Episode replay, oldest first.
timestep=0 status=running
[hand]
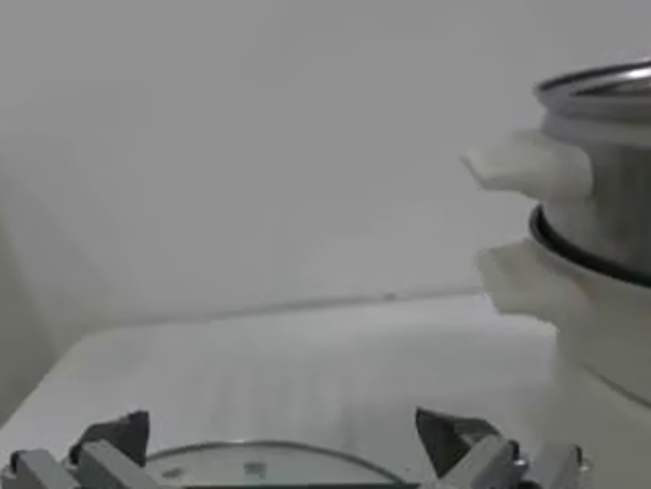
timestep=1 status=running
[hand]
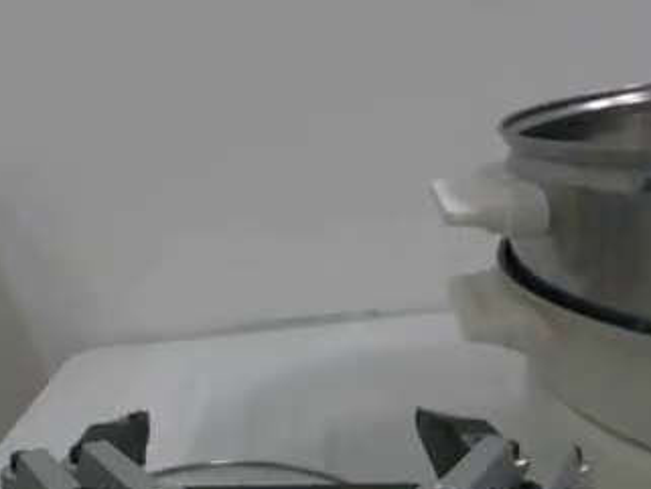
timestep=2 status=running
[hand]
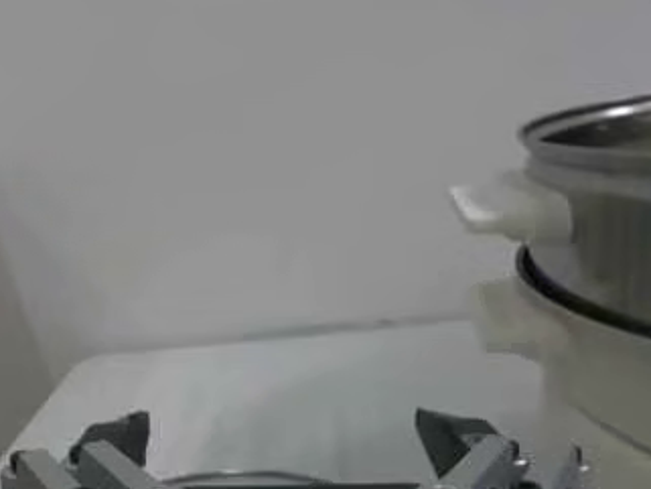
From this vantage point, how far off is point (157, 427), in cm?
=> 55.6 cm.
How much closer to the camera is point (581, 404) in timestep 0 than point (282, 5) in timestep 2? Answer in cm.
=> 31.6 cm.
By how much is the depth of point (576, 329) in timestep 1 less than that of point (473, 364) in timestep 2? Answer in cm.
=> 30.7 cm.
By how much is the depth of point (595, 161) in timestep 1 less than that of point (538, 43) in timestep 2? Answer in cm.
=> 37.6 cm.
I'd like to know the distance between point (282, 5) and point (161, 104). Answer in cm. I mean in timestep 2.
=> 15.5 cm.
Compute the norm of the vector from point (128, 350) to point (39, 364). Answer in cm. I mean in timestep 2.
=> 11.1 cm.
